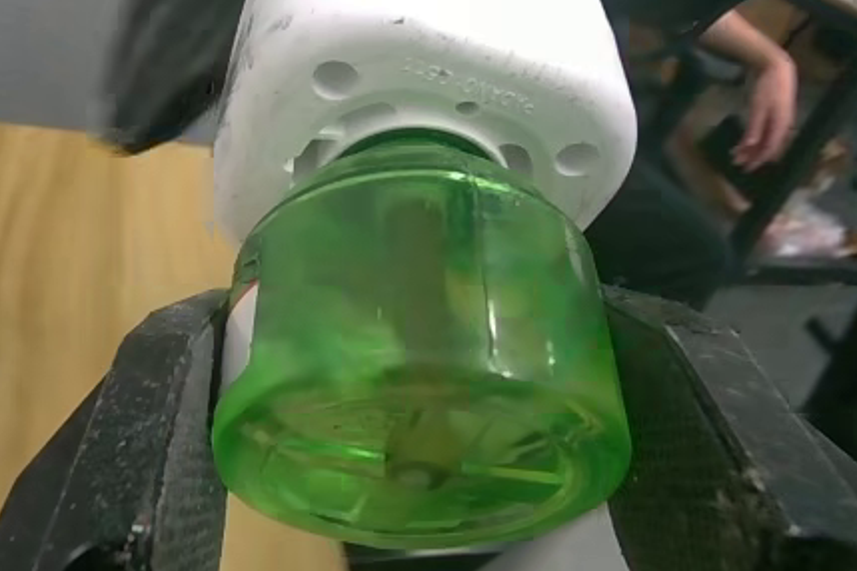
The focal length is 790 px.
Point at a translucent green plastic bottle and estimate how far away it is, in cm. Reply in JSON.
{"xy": [424, 398], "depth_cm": 7.0}
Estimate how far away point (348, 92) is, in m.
0.090
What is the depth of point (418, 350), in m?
0.068
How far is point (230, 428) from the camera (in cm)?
7.3
